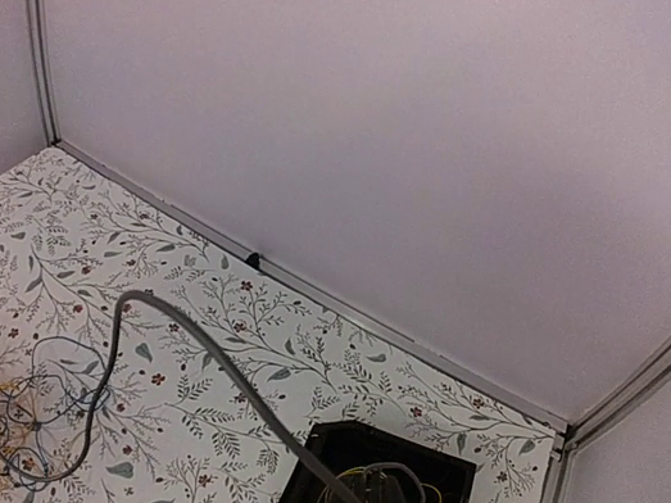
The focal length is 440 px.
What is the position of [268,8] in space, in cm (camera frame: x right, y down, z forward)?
(-8.0, -28.0, 44.9)

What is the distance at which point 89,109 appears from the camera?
0.74m

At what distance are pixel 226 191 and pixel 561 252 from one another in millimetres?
480

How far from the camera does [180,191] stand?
72.1 centimetres

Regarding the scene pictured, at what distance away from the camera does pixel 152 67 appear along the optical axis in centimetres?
59.3

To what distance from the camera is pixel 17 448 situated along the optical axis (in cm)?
38.7

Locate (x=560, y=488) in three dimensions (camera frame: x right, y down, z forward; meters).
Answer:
(0.313, 0.332, 0.495)

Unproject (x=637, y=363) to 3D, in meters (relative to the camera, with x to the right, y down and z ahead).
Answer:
(0.379, 0.139, 0.447)

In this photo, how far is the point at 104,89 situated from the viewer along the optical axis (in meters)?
0.68

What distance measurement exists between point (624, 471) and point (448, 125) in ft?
1.48

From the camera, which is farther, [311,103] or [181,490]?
[311,103]

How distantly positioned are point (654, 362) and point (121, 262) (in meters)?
0.75

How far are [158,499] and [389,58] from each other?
52.4 centimetres

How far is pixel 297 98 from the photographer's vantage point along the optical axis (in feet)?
1.64

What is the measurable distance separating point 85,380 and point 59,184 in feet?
1.46

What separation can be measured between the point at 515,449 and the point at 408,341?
215 mm

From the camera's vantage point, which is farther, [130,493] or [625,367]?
[625,367]

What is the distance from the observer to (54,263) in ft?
1.95

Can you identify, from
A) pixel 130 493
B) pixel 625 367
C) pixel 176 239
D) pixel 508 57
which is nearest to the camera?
pixel 508 57

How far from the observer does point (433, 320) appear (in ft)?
1.92

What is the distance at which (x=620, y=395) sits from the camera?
0.46 m

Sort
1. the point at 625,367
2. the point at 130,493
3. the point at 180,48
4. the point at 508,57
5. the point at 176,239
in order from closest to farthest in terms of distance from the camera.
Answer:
the point at 508,57 < the point at 130,493 < the point at 625,367 < the point at 180,48 < the point at 176,239

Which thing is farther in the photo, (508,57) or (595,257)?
(595,257)
